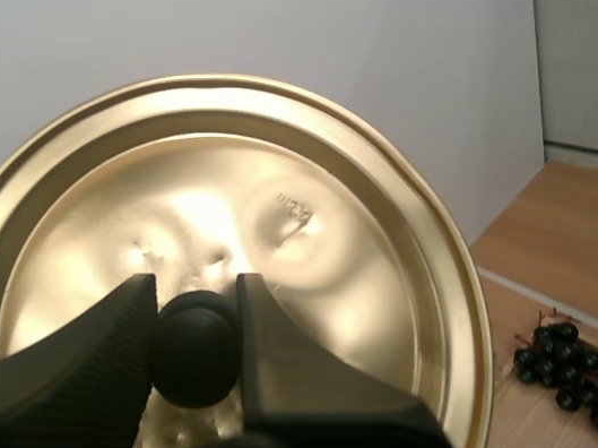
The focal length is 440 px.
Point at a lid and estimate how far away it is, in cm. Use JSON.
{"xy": [205, 179], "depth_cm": 15.0}
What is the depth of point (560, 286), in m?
0.595
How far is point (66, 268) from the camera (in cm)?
14.8
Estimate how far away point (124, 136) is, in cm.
14.9
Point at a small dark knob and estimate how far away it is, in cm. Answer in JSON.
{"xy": [197, 339], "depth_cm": 11.5}
